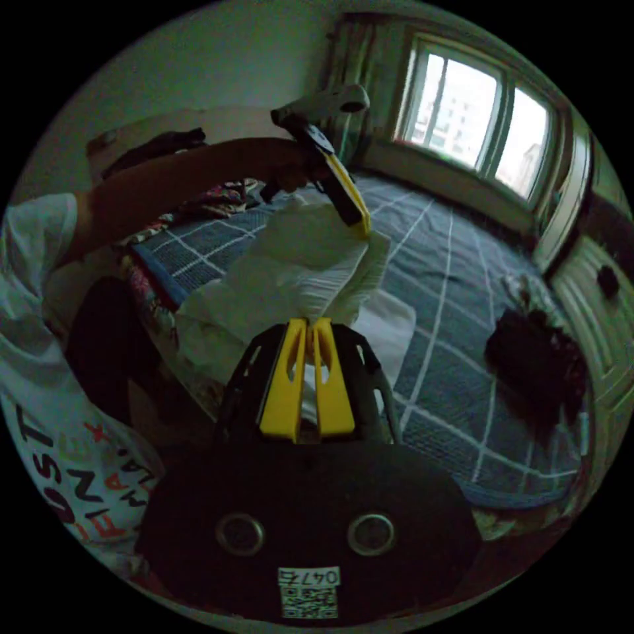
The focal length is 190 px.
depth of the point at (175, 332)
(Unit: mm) 303
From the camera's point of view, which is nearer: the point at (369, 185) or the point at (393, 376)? point at (393, 376)
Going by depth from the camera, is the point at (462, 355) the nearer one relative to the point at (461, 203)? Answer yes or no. Yes
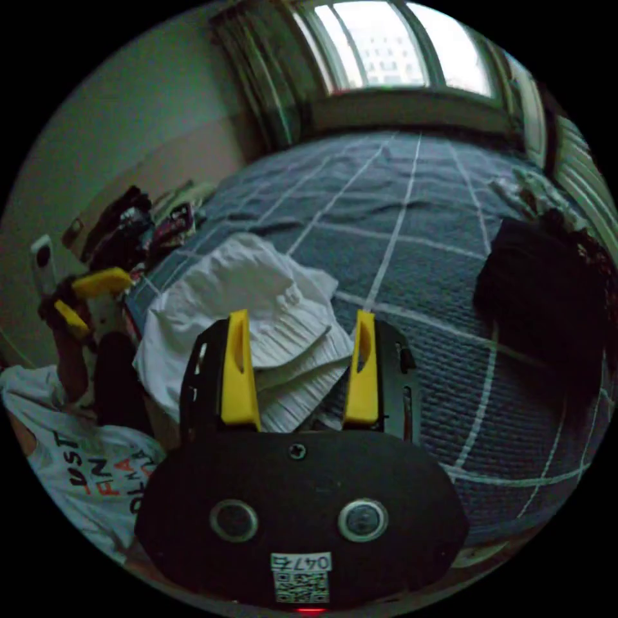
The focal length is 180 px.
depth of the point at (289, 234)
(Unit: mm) 418
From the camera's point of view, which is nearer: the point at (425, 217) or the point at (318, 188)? point at (425, 217)
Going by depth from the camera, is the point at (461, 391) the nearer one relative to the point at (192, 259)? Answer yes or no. Yes
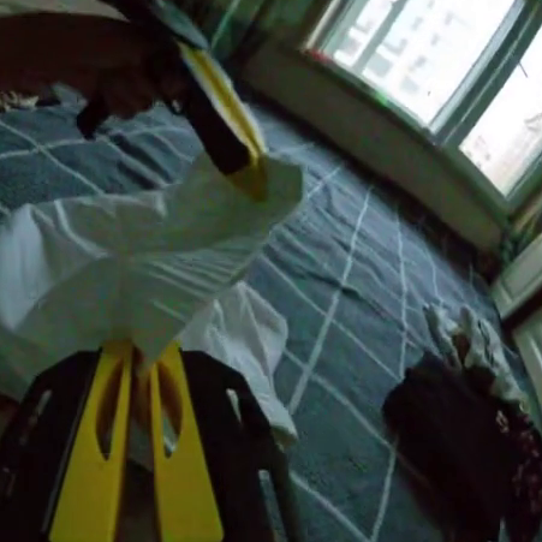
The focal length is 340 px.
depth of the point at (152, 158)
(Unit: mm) 701
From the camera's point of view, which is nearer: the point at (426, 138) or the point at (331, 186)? point at (331, 186)
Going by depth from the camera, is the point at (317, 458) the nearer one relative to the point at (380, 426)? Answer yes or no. Yes
